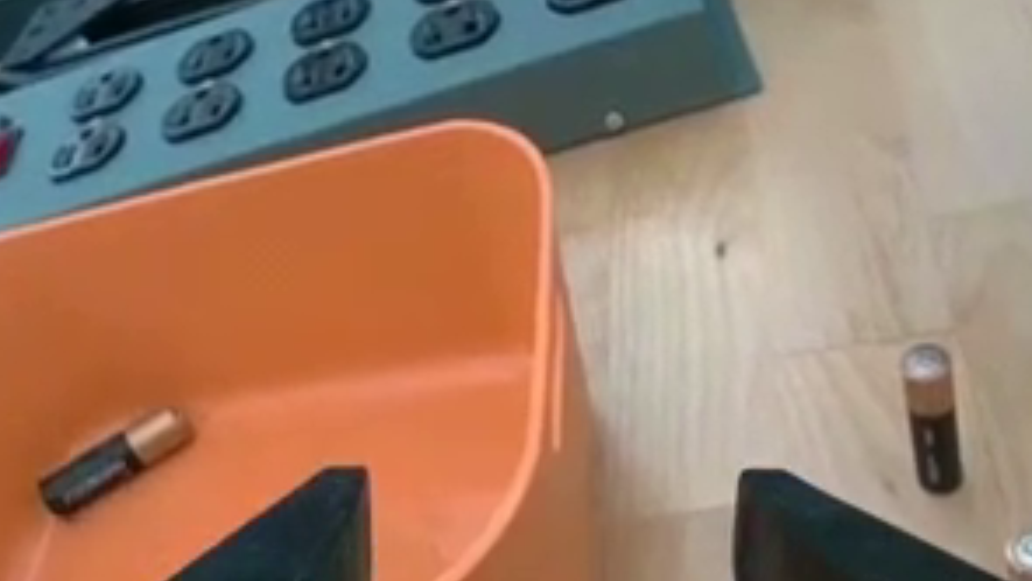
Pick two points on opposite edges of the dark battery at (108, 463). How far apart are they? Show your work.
Physical size ≈ 5.0 cm
Edge pixels: (44, 503), (185, 418)
Size in pixels = √((185 − 44)² + (503 − 418)²) = 165 px
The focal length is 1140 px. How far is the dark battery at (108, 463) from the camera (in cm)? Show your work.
Depth = focal length × physical size ÷ size in pixels = 1140 × 5.0 ÷ 165 = 34.5 cm
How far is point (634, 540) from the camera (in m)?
0.282
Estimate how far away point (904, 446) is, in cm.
27.4
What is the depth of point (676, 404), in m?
0.308
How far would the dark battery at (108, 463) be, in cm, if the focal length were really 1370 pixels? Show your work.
Depth = focal length × physical size ÷ size in pixels = 1370 × 5.0 ÷ 165 = 41.5 cm
